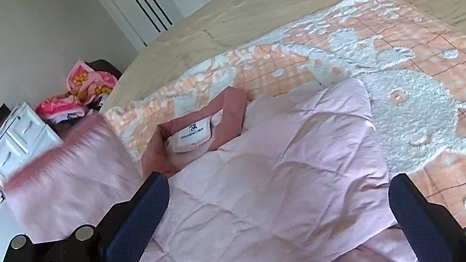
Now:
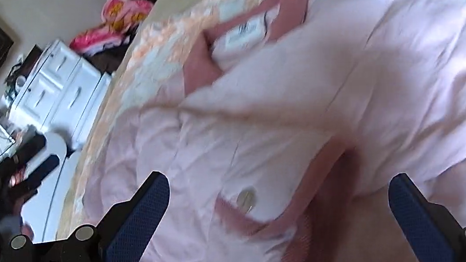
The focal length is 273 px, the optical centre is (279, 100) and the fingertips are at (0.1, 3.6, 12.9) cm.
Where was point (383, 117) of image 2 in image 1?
[289, 219]
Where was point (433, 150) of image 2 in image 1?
[326, 244]
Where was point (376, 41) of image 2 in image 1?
[289, 157]
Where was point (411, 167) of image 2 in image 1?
[309, 256]
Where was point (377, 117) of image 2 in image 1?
[285, 218]
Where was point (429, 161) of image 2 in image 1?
[322, 251]
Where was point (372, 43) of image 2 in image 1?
[285, 159]
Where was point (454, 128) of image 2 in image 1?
[344, 226]
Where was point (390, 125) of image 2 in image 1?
[294, 225]
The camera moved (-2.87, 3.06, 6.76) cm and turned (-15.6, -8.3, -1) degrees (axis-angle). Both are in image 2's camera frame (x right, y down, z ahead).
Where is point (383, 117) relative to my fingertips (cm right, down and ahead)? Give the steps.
Same point in image 1: (289, 219)
Lens distortion: too large to triangulate
Depth by eye ≈ 17.7 cm
Right of the camera ≈ 7.1 cm
Down from the camera ≈ 1.2 cm
Offset = (right, down, depth) − fingertips = (7.1, 1.2, 17.7) − (0.1, 3.6, 12.9) = (7.0, -2.4, 4.8) cm
Between the fingers? no
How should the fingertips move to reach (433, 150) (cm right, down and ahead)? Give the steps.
Same point in image 1: (326, 244)
Lens distortion: too large to triangulate
Depth by eye ≈ 15.0 cm
Right of the camera ≈ 9.7 cm
Down from the camera ≈ 3.2 cm
Offset = (right, down, depth) − fingertips = (9.7, 3.2, 15.0) − (0.1, 3.6, 12.9) = (9.6, -0.4, 2.1) cm
Between the fingers? no
